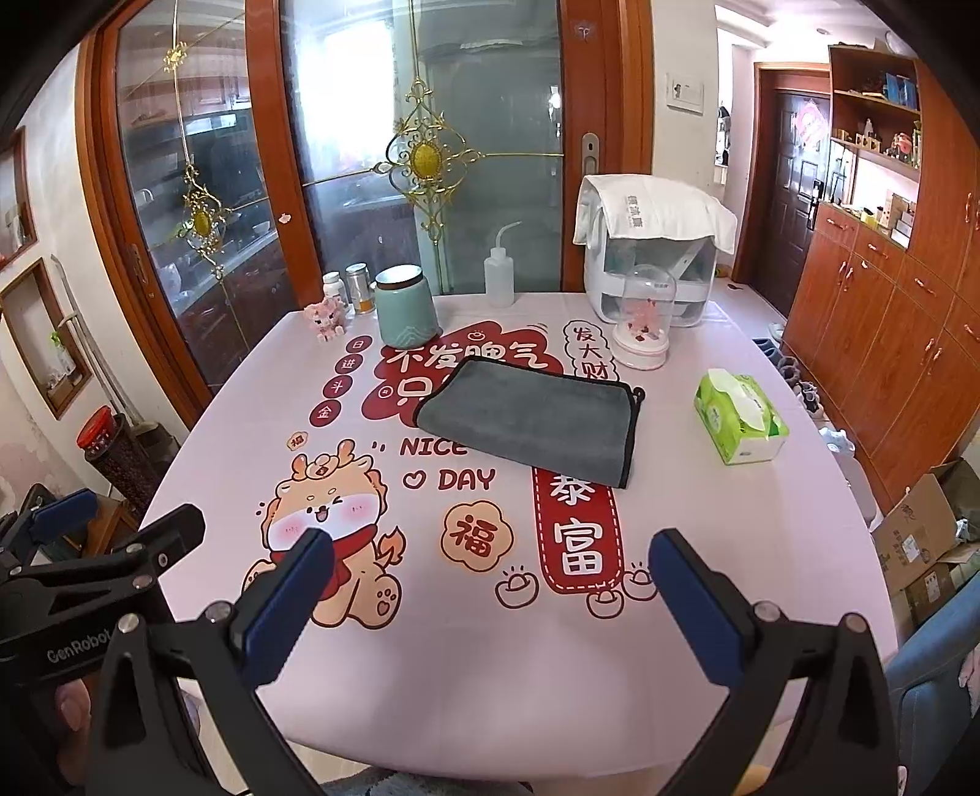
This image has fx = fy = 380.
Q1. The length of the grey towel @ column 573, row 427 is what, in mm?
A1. It's 299 mm long.

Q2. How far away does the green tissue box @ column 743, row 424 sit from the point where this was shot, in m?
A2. 0.424 m or so.

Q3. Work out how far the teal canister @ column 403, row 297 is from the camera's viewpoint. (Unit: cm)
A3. Close to 61.9 cm.

